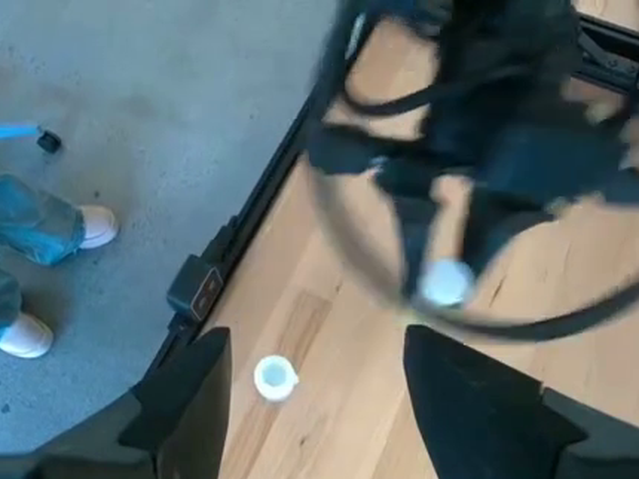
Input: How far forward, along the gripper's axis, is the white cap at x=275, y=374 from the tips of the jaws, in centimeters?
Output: 22.6
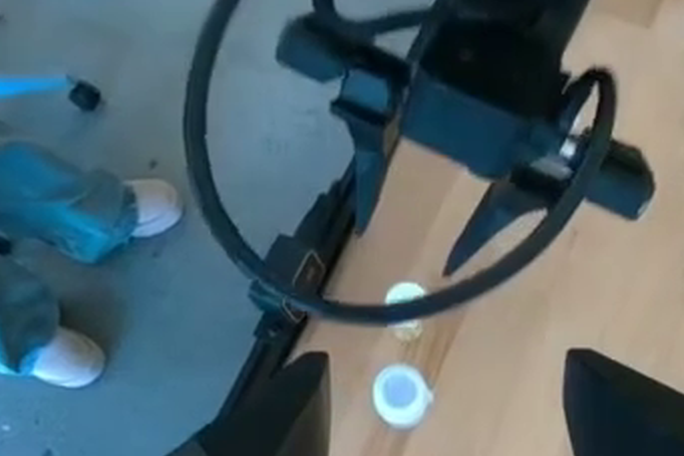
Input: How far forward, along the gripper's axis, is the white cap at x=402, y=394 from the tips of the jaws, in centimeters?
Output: 23.0
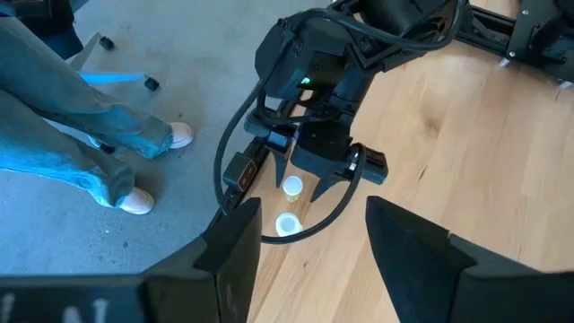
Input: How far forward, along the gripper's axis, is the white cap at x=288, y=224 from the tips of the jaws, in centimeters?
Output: 22.6
